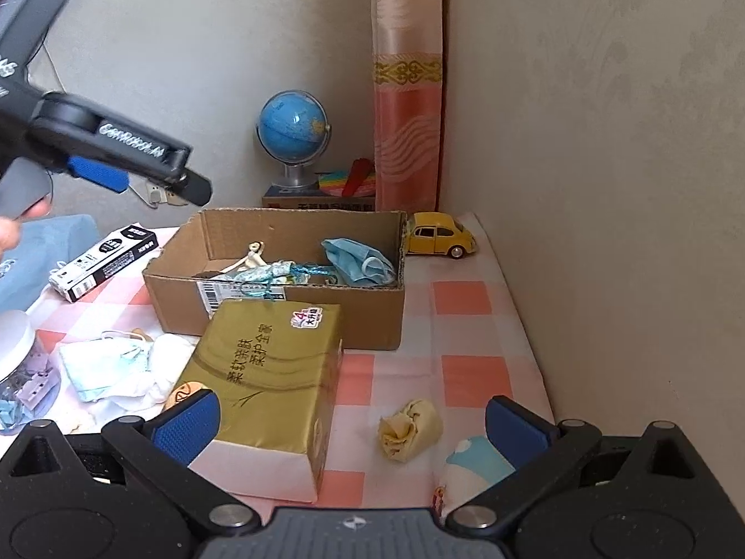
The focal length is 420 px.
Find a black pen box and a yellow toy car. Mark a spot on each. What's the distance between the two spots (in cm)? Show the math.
Black pen box: at (102, 261), depth ≈ 45.4 cm
Yellow toy car: at (437, 236), depth ≈ 46.2 cm
Gap across the image ≈ 41.7 cm
Depth gap = 46.2 − 45.4 = 0.8 cm
Distance = √(gap across the image² + depth gap²) = √(41.7² + 0.8²) = 41.7 cm
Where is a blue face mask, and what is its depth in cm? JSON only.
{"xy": [360, 261], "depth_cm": 35.9}
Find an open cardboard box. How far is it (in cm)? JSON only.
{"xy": [332, 316], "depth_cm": 29.1}
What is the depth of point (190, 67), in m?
1.104
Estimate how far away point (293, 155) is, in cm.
110.9
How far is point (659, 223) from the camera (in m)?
0.169
